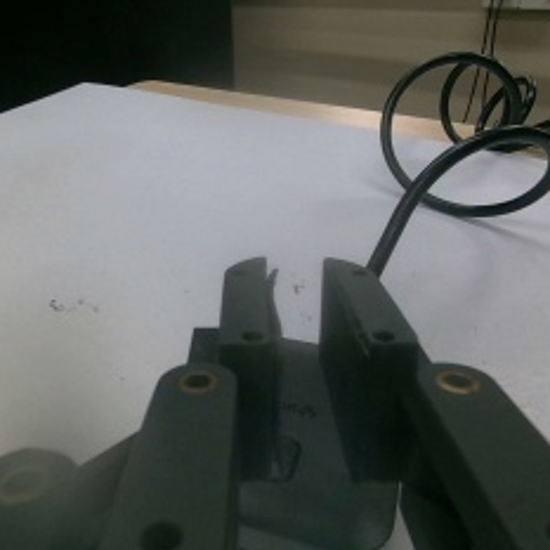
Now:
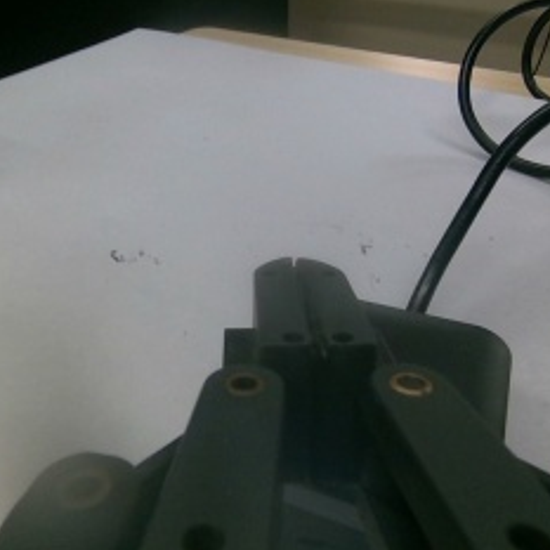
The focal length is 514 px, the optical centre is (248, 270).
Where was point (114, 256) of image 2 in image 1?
[53, 305]
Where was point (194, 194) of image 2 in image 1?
[135, 242]
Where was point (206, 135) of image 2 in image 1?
[148, 184]
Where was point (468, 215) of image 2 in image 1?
[383, 254]
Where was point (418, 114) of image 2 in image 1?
[348, 160]
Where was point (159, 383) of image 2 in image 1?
[95, 430]
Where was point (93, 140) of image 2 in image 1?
[35, 192]
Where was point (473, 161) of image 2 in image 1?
[397, 202]
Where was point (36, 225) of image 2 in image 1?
out of view
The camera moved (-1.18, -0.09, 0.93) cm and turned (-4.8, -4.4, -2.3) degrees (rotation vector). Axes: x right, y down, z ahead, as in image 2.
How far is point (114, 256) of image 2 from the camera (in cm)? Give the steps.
Same point in image 1: (53, 305)
Lens distortion: small
Without the rotation = (53, 305) rotated by (4.8, 4.4, 2.3) degrees = (97, 255)
Shift in x = 97 − 114 = -17 px
Pixels from centre = 97 − 248 = -151 px
Depth = (focal length × move right − pixels from centre × move ahead) / shift = (514 × (-1.18) − (-151) × 0.93) / (-17) = (-606.52 − (-140.43)) / (-17) = -466.09 / (-17) = 27.4 cm
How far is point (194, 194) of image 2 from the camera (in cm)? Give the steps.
Same point in image 1: (135, 242)
Lens distortion: small
Without the rotation = (135, 242) rotated by (4.8, 4.4, 2.3) degrees = (177, 195)
Shift in x = 177 − 194 = -17 px
Pixels from centre = 177 − 248 = -71 px
Depth = (focal length × move right − pixels from centre × move ahead) / shift = (514 × (-1.18) − (-71) × 0.93) / (-17) = (-606.52 − (-66.03)) / (-17) = -540.49 / (-17) = 31.8 cm
